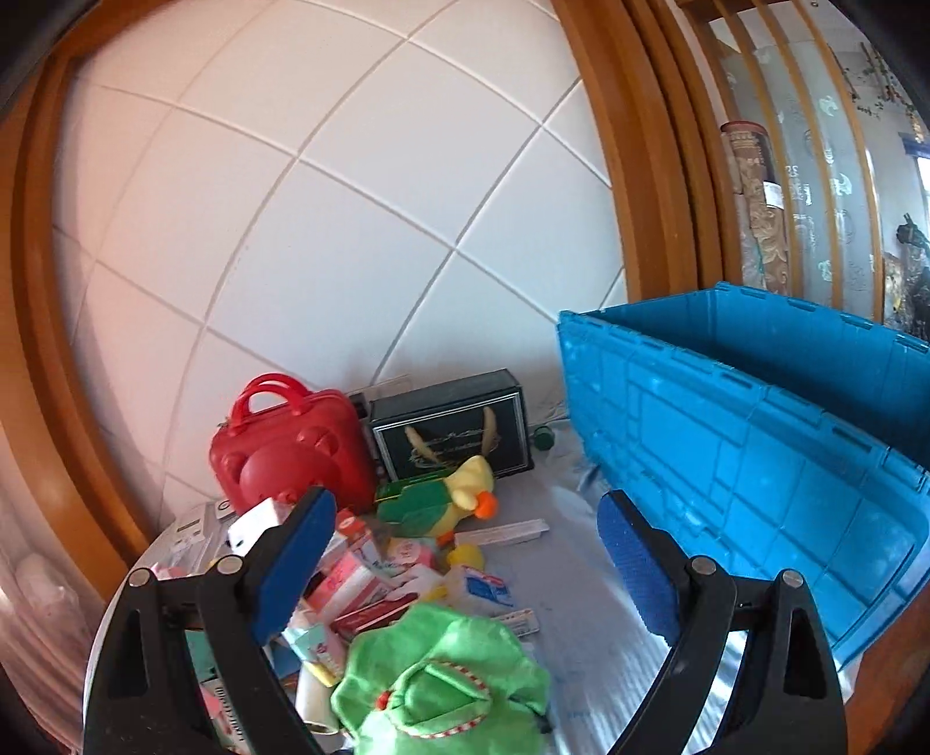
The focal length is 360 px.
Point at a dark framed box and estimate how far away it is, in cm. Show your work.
Position in the image: (454, 429)
Edge pixels: (377, 449), (526, 417)
Span in pixels = sqrt((526 - 377)^2 + (449 - 417)^2) = 152 px
Actual span: about 27.2 cm
Distance = focal length * actual span / span in pixels = 360 * 27.2 / 152 = 64.4 cm
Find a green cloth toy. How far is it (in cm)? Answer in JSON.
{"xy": [440, 686], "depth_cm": 25.6}
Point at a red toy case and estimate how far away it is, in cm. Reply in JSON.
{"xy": [290, 448], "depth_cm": 53.6}
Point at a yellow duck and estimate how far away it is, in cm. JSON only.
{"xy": [465, 493], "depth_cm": 51.3}
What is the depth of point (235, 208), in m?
0.575
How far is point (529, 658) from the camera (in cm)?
28.3
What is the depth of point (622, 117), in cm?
63.4
